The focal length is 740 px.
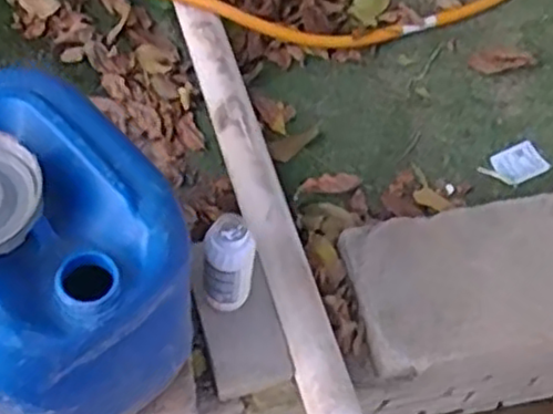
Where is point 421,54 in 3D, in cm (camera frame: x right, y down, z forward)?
(29.1, -30.5, 151.2)

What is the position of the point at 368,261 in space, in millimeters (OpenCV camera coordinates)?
(144, 86, 1163)

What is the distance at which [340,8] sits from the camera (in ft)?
5.040

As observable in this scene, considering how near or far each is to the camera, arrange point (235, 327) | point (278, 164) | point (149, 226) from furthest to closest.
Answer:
point (278, 164), point (235, 327), point (149, 226)

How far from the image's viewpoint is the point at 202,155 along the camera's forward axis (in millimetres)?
1347

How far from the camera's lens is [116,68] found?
1473mm

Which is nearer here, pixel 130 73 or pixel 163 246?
pixel 163 246

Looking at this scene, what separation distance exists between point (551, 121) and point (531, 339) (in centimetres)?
50.6

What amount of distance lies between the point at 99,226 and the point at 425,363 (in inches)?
22.43

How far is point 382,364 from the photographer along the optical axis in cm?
109.8

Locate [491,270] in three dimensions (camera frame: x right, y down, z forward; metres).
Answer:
(0.333, 0.099, 1.154)

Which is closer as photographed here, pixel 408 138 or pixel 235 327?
pixel 235 327

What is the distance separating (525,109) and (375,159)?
33.5cm

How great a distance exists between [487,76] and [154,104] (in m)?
0.655

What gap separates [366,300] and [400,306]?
0.174 feet

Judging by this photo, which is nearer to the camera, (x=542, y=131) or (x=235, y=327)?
(x=235, y=327)

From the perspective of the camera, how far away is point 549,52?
153.2 cm

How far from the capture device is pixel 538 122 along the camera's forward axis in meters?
1.434

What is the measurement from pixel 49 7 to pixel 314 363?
0.938m

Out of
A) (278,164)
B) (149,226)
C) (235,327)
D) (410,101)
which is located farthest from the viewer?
(410,101)

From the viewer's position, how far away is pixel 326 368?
1056 mm

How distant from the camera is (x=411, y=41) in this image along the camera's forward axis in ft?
5.008

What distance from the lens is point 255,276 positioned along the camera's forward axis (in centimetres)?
110.7
